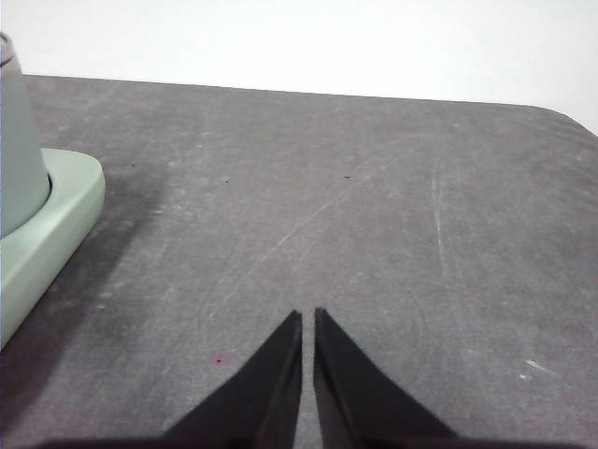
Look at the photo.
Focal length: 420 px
[request] What's the z-distance of the spot at x=457, y=40 from the camera? A rough figure will do.
[reply] ~632 mm
[request] What's the z-distance of the spot at x=134, y=80 from the camera? A rough figure will do.
[reply] ~662 mm
[request] What's the z-distance of the spot at x=14, y=378 from the camera? A rough figure will do.
[reply] ~227 mm
[request] What's the z-distance of the spot at x=56, y=238 from the camera? A rough figure will do.
[reply] ~256 mm
[request] What's the z-distance of the spot at x=162, y=120 from the camera? A rough figure will do.
[reply] ~540 mm
[request] What's the z-distance of the spot at x=525, y=387 from the camera? A rough figure will do.
[reply] ~243 mm
